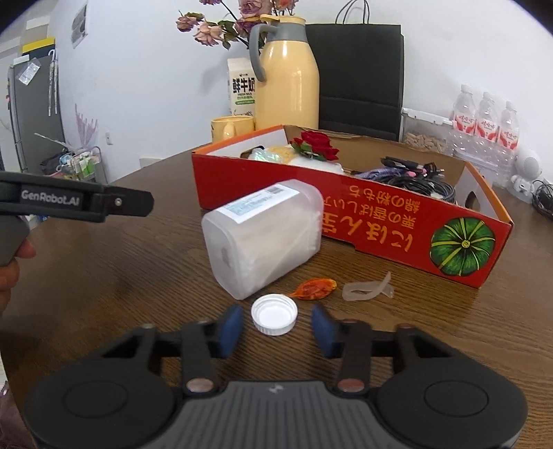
Input: Horizontally, relative to the red cardboard box at (397, 227), is the frosted plastic jar left or right in the picture?
Output: left
Input: Is the frosted plastic jar less than 7 centimeters wide?
Output: no
Input: In the wrist camera's frame, what's the left/right, up/down and forward/back translation from the frosted plastic jar at (262, 238) to the orange wrapper at (316, 288)? [cm]
Output: right: 3.8 centimeters, then down: 3.6 centimeters, then forward: 1.6 centimeters
